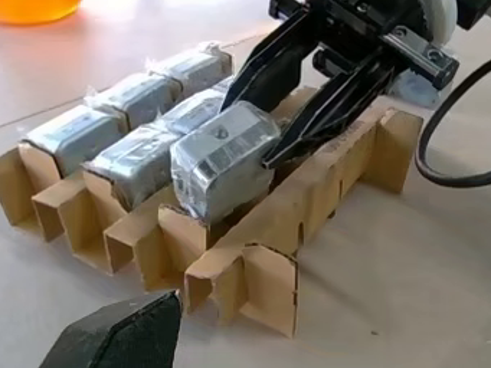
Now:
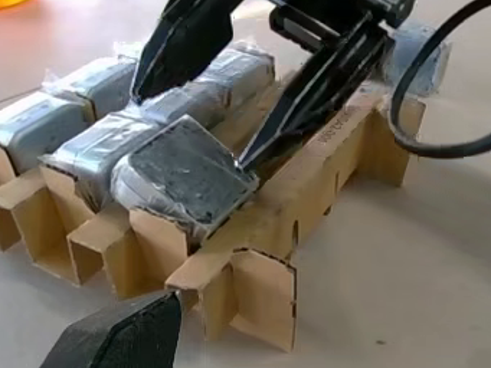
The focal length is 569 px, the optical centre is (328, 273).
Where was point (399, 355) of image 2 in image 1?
[387, 342]
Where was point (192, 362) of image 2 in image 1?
[206, 344]
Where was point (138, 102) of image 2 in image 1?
[164, 116]
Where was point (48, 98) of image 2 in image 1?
[89, 111]
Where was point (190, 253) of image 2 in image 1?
[208, 247]
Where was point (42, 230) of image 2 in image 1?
[82, 226]
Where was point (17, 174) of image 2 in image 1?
[62, 177]
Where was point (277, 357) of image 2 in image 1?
[280, 339]
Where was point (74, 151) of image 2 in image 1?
[110, 158]
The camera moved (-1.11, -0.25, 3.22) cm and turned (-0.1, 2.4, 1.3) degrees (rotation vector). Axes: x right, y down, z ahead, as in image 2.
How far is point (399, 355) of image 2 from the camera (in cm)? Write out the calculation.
In image 1: (387, 342)
Lens distortion: small
Without the rotation = (387, 342) rotated by (0.1, -2.4, -1.3) degrees = (365, 340)
Parallax in x = 365 - 399 = -34 px
Pixels from centre = 365 - 328 = 37 px
Depth = (focal length * move right - pixels from centre * move ahead) / parallax = (569 * (-1.11) - 37 * 3.22) / (-34) = (-631.59 - 119.14) / (-34) = -750.73 / (-34) = 22.1 cm
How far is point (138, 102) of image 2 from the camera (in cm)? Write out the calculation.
In image 1: (164, 116)
Lens distortion: small
Without the rotation = (164, 116) rotated by (0.1, -2.4, -1.3) degrees = (134, 117)
Parallax in y = 117 - 102 = 15 px
Pixels from centre = 117 - 273 = -156 px
Depth = (focal length * move down - pixels from centre * move ahead) / parallax = (569 * (-0.25) - (-156) * 3.22) / 15 = (-142.25 - (-502.32)) / 15 = 360.07 / 15 = 24.0 cm
